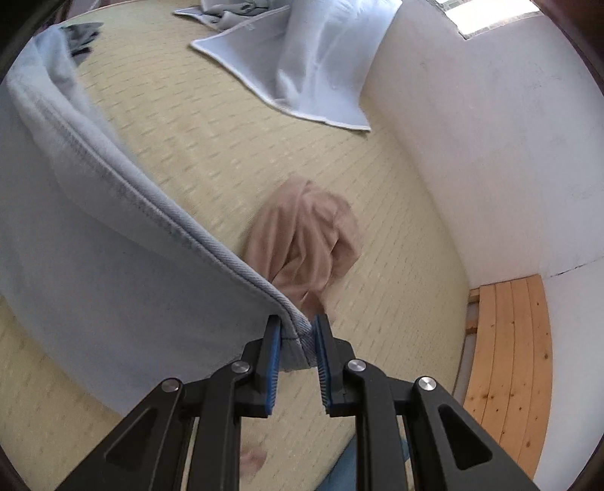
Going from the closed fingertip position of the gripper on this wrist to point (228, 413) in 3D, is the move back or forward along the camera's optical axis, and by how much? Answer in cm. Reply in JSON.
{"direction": "back", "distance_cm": 7.7}

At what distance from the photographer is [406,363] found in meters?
0.514

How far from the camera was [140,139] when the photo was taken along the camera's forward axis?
0.265 metres

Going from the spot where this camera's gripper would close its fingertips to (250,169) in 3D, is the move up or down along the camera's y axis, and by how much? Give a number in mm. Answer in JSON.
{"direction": "up", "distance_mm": 197}

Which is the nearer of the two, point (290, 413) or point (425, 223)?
point (290, 413)

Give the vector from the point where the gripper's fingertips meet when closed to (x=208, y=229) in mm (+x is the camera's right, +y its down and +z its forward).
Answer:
(-130, -83, 182)

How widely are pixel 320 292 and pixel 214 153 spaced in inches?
11.09

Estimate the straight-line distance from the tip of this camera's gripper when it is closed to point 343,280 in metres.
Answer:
0.322

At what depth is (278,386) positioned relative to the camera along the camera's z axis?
1.033 ft

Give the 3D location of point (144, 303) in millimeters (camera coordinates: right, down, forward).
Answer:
(-158, 43, 197)

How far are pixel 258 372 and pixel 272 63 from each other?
2.245 feet

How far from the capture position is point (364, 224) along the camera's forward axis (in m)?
0.524

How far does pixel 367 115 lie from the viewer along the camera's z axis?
714 mm

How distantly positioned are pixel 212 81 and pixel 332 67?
31.2 centimetres

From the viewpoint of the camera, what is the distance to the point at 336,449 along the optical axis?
34.1cm

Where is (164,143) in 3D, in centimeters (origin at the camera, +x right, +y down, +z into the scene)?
(-21.4, -18.8, 28.9)

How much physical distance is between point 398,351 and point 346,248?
327 mm

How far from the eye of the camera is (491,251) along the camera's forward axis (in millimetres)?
812

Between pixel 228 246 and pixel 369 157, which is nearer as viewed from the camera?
pixel 228 246

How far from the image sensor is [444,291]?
2.449ft

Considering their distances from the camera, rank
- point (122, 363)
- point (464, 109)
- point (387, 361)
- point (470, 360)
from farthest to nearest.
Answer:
point (470, 360), point (464, 109), point (387, 361), point (122, 363)

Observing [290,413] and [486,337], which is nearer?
[290,413]

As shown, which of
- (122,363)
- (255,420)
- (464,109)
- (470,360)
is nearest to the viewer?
(122,363)

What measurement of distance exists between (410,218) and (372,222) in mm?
239

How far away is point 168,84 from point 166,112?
94 millimetres

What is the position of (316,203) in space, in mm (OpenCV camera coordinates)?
(27, -90, 355)

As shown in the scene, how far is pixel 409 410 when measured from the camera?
6.0cm
